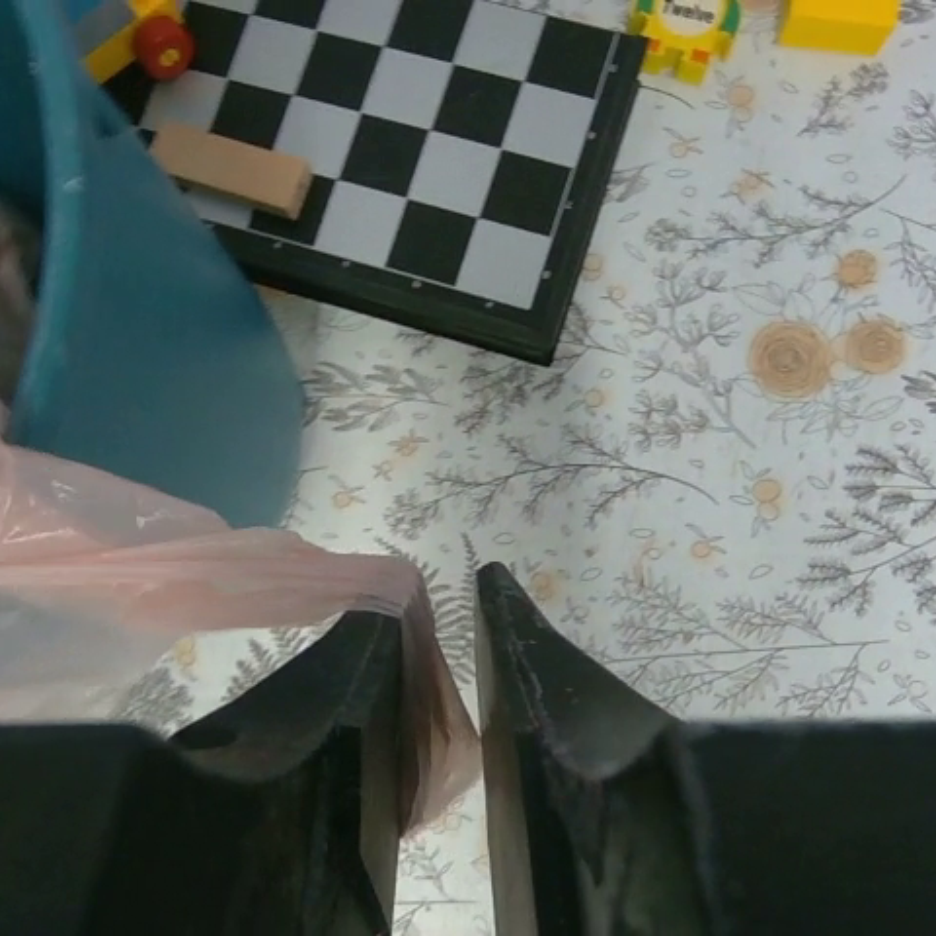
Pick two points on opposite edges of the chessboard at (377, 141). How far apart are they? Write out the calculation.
Real size ~ 22.1 cm
Endpoints: (171, 82), (598, 204)
Apparent size = sqrt((598 - 171)**2 + (204 - 82)**2) = 444 px
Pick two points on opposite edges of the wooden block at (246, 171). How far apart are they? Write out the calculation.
Real size ~ 7.9 cm
Endpoints: (154, 140), (308, 192)
Apparent size = sqrt((308 - 154)**2 + (192 - 140)**2) = 163 px
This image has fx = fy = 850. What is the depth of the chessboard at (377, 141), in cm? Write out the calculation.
Depth = focal length * real size / apparent size = 850 * 22.1 / 444 = 42.3 cm
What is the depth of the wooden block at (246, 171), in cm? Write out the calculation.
Depth = focal length * real size / apparent size = 850 * 7.9 / 163 = 41.2 cm
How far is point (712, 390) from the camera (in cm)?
41.2
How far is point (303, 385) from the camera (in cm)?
42.3
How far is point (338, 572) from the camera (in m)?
0.137
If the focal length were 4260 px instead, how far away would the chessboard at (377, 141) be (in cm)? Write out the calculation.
Depth = focal length * real size / apparent size = 4260 * 22.1 / 444 = 212.0 cm
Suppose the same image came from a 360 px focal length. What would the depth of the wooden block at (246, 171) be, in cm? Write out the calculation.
Depth = focal length * real size / apparent size = 360 * 7.9 / 163 = 17.4 cm
